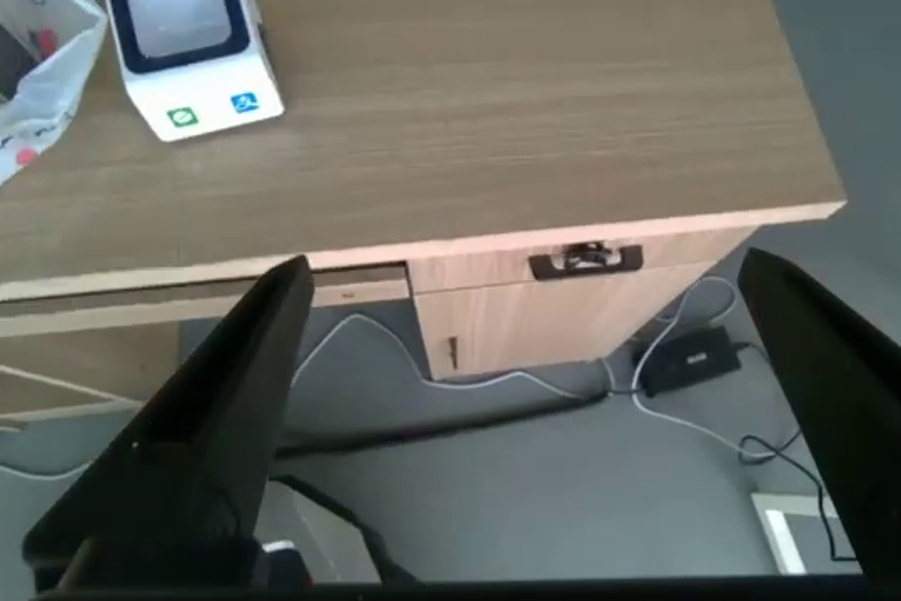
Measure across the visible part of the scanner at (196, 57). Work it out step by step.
True size ≈ 9.6 cm
Edges: (122, 76), (261, 41)
Apparent size = √((261 - 122)² + (76 - 41)²) = 143 px
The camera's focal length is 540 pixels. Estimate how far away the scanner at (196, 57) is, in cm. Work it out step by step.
Depth = focal length · true size / apparent size = 540 · 9.6 / 143 = 36.3 cm
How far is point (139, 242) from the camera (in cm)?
38.8
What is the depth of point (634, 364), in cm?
117.6
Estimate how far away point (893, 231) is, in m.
1.391
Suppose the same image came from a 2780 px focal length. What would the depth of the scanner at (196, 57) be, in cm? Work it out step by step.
Depth = focal length · true size / apparent size = 2780 · 9.6 / 143 = 186.6 cm
